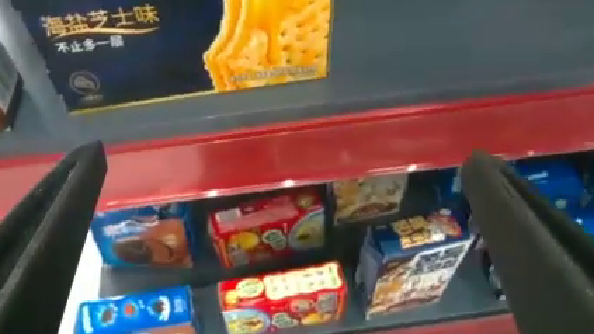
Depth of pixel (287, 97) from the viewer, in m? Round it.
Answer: Estimated at 0.27 meters.
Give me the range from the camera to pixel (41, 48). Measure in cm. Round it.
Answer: 22 centimeters.
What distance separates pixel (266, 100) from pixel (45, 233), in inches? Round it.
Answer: I'd say 7 inches.
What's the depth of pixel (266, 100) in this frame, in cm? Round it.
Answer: Around 27 centimeters.
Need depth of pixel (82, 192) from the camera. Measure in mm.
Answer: Estimated at 106 millimeters.
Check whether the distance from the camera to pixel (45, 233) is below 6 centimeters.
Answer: No.
